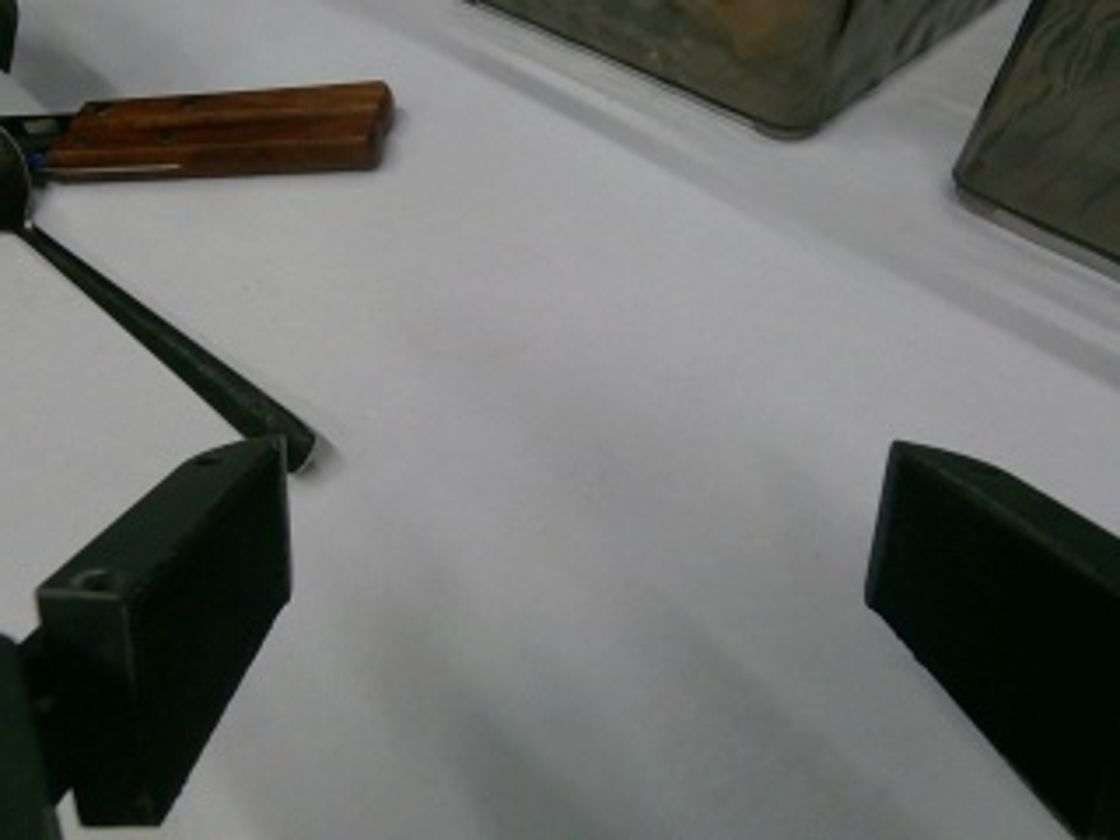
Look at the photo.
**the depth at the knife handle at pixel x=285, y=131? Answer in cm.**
The knife handle at pixel x=285, y=131 sits about 21.3 cm away.

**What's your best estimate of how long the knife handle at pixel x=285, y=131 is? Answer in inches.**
I make the knife handle at pixel x=285, y=131 about 3.9 in.

